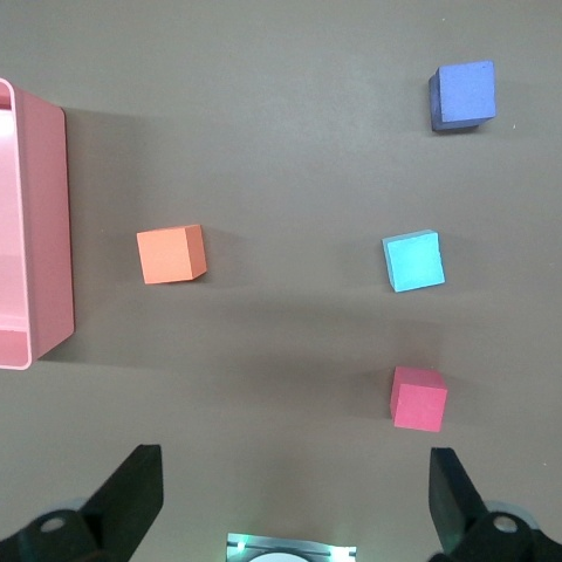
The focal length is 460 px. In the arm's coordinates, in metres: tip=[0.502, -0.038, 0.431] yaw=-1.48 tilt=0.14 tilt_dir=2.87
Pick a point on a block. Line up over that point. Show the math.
Block: pixel (412, 254)
Where the gripper would land: (336, 259)
Error right in the image ≈ 0.090 m
Error up in the image ≈ 0.016 m
Image right, in the arm's axes = (cos(yaw), sin(yaw)) = (cos(-1.48), sin(-1.48)) = (0.091, -0.996)
Image up, in the arm's axes = (-sin(yaw), cos(yaw)) = (0.996, 0.091)
Move = error right × image right + error up × image up = 0.090 × (0.091, -0.996) + 0.016 × (0.996, 0.091) = (0.024, -0.088) m
Target = tip + move = (0.502, -0.038) + (0.024, -0.088) = (0.526, -0.126) m
Length of the move = √(0.024² + (-0.088)²) = 0.091 m
Already lined up (within 0.02 m)? 0.091 ≥ 0.02, so no
